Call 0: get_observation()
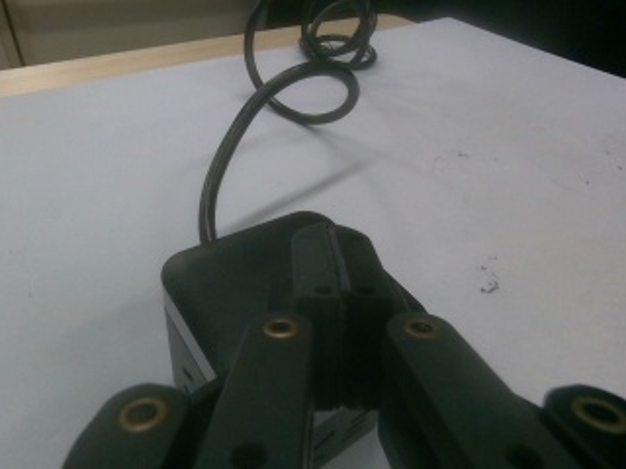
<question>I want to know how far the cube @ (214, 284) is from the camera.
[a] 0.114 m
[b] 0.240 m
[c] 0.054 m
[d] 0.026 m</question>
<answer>[a] 0.114 m</answer>
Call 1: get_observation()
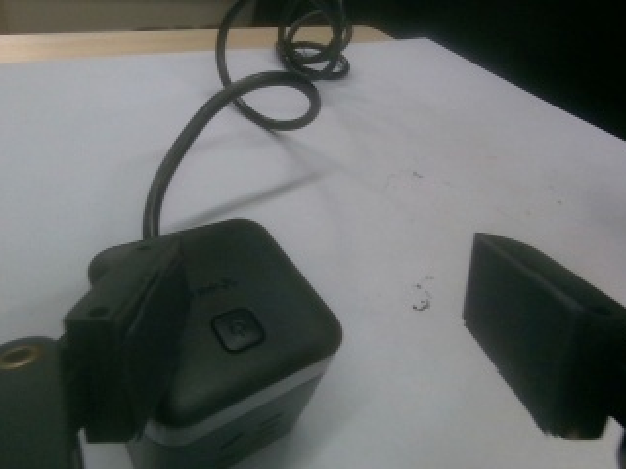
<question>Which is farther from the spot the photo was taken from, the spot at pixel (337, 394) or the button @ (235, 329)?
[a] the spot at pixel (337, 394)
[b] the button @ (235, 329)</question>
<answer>[a] the spot at pixel (337, 394)</answer>
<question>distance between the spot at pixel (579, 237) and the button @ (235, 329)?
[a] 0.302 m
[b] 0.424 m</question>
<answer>[a] 0.302 m</answer>
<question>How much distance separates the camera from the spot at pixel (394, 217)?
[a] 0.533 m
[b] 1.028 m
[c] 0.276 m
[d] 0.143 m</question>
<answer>[c] 0.276 m</answer>
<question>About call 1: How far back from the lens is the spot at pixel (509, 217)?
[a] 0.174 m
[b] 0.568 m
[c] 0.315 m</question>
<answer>[c] 0.315 m</answer>
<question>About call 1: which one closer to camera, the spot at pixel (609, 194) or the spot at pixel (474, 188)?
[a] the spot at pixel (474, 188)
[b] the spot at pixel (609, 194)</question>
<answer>[a] the spot at pixel (474, 188)</answer>
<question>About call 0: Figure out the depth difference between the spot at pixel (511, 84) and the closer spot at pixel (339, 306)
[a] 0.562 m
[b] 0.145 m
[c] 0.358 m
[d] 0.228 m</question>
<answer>[c] 0.358 m</answer>
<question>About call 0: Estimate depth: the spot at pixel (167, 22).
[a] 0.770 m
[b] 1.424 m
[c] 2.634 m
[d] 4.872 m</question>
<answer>[b] 1.424 m</answer>
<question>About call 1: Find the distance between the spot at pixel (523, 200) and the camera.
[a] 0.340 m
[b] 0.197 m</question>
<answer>[a] 0.340 m</answer>
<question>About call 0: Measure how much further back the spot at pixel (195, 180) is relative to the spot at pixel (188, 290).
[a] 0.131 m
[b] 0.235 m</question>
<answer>[a] 0.131 m</answer>
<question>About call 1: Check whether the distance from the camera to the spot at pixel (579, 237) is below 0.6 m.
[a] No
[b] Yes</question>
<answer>[b] Yes</answer>
